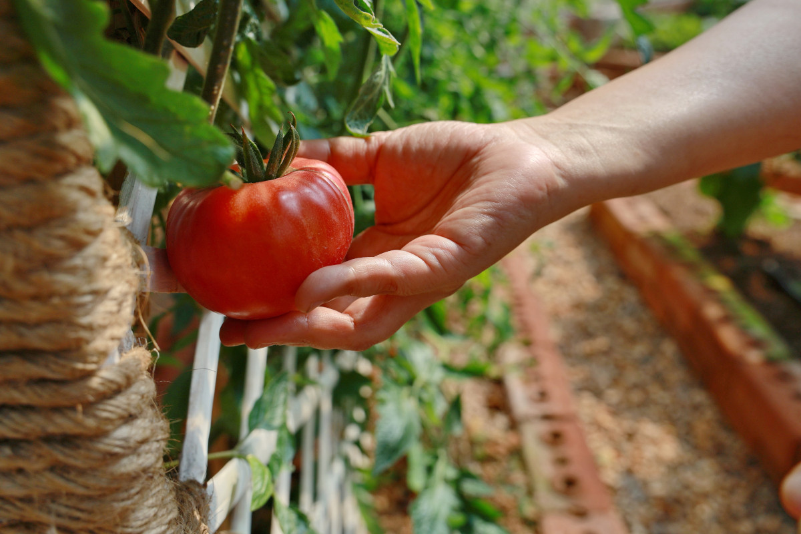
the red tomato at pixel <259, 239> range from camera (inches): 11.8
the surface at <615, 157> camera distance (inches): 17.1
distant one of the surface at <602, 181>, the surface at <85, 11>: surface at <602, 181>
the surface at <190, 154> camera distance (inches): 8.8
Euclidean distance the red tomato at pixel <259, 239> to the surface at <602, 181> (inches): 9.2
